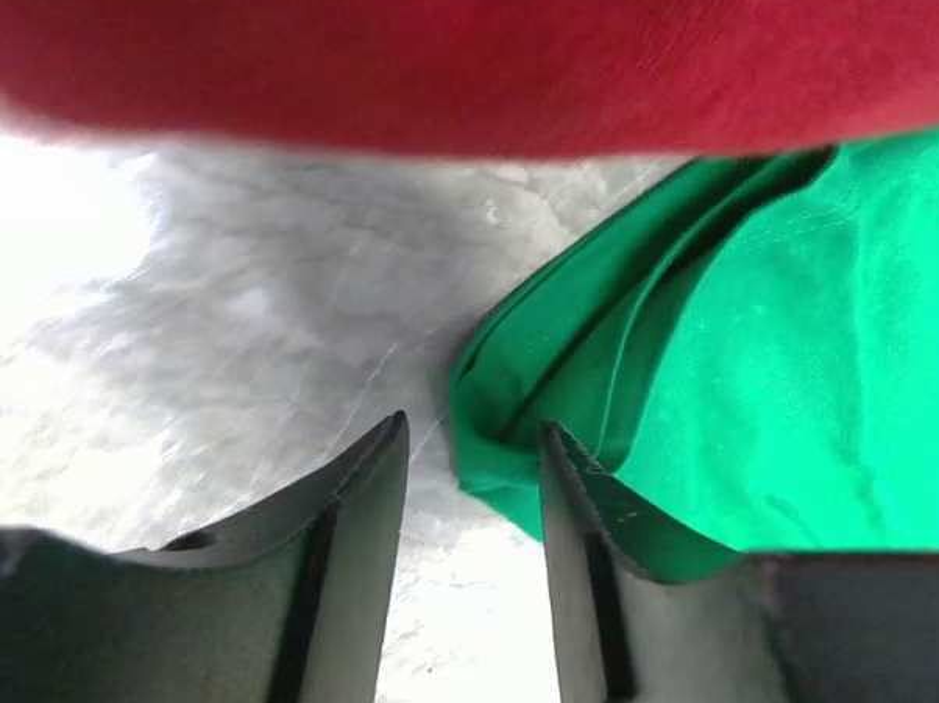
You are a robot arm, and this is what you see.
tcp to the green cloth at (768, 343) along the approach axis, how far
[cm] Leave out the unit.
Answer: 4
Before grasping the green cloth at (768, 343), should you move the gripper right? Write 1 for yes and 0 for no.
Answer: 1
